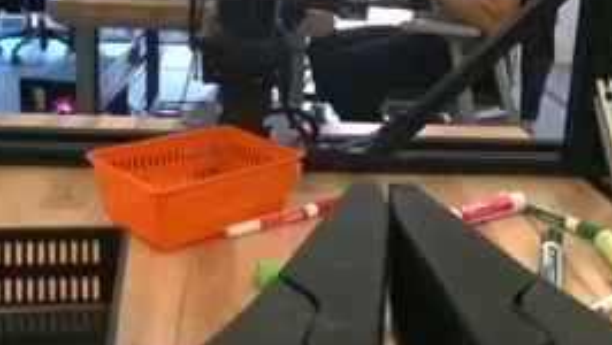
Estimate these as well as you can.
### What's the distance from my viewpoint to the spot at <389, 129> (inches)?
30.4 inches.

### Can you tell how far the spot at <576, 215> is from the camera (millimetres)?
695 millimetres.

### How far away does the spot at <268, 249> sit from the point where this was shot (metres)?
0.599 metres.

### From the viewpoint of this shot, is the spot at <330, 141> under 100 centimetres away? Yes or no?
Yes.

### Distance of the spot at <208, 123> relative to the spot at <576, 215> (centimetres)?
39.3 centimetres.

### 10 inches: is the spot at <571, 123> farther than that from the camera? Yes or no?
Yes.

